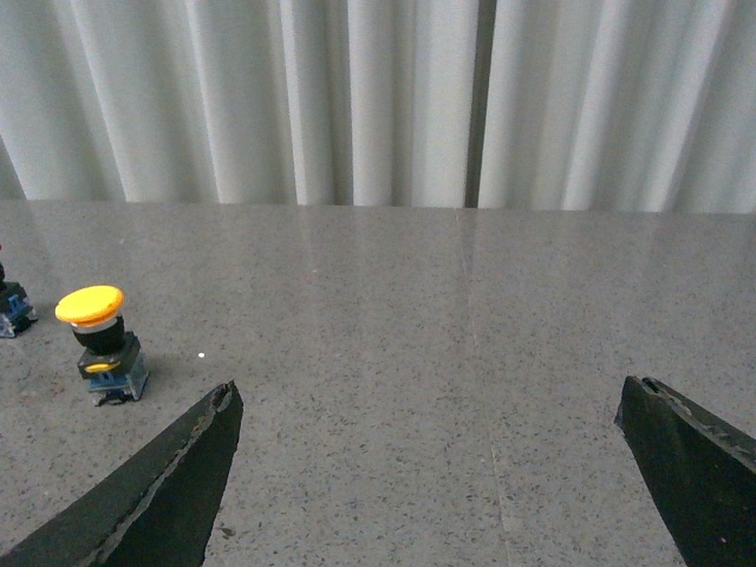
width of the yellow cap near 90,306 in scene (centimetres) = 4
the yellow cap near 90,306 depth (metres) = 0.30
